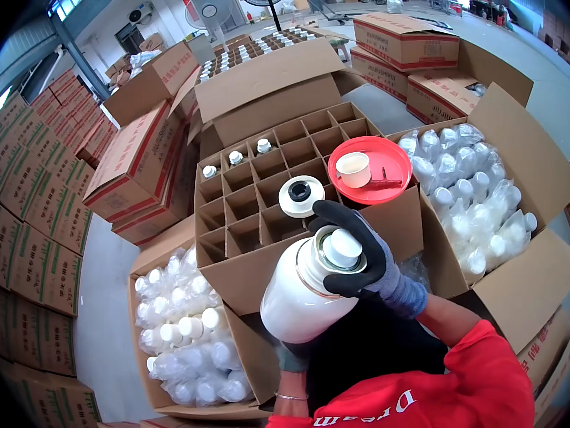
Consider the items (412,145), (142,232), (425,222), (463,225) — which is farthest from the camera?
(142,232)

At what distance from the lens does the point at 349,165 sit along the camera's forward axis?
536 millimetres

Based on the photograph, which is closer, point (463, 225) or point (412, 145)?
point (463, 225)

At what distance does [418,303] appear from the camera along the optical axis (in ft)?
0.747

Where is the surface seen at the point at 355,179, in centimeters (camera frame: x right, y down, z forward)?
(18.1, -8.9, 54.1)

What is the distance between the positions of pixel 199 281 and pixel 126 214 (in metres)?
0.702

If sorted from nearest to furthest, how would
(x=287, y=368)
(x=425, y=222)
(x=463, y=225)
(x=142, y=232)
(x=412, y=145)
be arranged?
(x=287, y=368) < (x=463, y=225) < (x=425, y=222) < (x=412, y=145) < (x=142, y=232)

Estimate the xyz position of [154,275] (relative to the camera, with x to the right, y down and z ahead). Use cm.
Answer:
(-59.1, 27.8, 83.3)

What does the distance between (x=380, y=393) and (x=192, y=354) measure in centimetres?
65.1

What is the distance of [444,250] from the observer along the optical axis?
566 mm

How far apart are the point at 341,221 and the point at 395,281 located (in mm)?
100

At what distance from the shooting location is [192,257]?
0.791 m

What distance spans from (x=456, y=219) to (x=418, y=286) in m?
0.477

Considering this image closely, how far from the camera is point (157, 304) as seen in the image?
77.0 cm

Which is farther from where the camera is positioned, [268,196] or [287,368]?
[268,196]

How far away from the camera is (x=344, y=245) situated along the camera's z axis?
0.743 ft

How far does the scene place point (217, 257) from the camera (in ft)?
2.450

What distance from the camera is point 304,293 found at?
267 millimetres

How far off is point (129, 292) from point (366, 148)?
1226mm

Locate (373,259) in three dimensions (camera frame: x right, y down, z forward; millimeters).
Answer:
(98, 51, 225)

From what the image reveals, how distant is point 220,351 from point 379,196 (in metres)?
0.684

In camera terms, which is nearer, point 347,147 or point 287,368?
point 287,368

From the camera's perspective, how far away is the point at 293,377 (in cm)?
33.4
